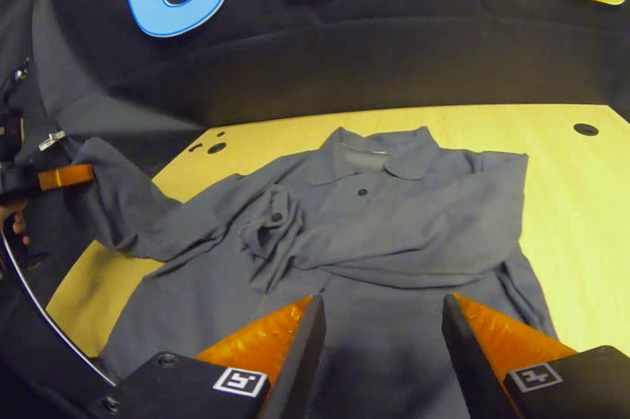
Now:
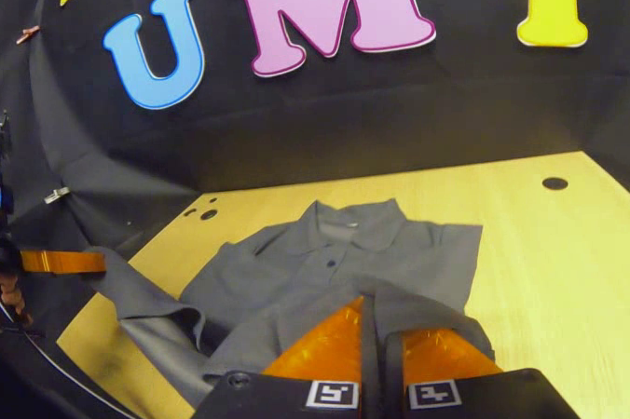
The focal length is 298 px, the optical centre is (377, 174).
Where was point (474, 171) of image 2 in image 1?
[504, 112]
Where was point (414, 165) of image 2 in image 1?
[443, 101]
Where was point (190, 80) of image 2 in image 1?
[210, 4]
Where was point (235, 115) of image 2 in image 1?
[256, 40]
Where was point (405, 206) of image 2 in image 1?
[437, 136]
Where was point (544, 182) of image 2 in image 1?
[575, 126]
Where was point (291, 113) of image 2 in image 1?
[319, 38]
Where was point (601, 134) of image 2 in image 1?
[628, 92]
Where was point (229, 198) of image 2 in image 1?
[239, 131]
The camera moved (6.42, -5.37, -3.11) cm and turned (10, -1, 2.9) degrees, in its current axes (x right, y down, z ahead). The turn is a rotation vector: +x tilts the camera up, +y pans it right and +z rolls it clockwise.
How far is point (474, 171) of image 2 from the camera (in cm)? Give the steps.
Same point in image 1: (504, 112)
Lens distortion: too large to triangulate
Depth ≈ 63.8 cm
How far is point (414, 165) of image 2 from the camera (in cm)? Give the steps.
Same point in image 1: (443, 101)
Lens distortion: too large to triangulate
Depth ≈ 66.3 cm
